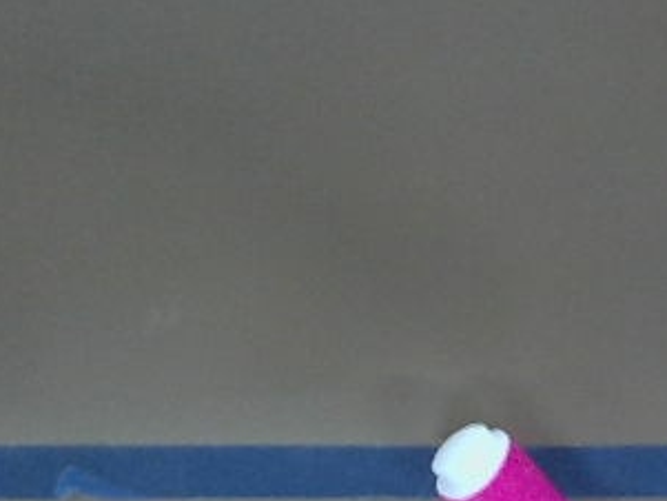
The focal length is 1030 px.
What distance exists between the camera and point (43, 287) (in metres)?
0.18

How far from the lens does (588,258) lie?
0.571ft

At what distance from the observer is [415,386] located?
17.9cm

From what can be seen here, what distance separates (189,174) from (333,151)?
0.95 inches

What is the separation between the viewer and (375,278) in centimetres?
17.5

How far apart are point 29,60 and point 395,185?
6.2 cm

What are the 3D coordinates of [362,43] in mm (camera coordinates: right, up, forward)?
(5, 34, 168)

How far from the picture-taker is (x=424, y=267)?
0.574ft

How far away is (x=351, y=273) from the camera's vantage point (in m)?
0.17

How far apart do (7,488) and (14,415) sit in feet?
0.04

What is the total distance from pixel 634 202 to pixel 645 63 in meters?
0.02

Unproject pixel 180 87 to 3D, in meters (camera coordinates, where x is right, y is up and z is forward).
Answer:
(-0.025, 0.026, 0.170)

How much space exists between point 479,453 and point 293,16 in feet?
0.26

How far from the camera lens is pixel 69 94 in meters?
0.17

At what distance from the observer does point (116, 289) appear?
0.18 meters

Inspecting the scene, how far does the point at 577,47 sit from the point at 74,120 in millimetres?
83

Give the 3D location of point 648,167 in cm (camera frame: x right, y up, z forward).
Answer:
(5.3, 1.4, 17.1)

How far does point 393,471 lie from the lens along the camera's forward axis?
0.18 meters
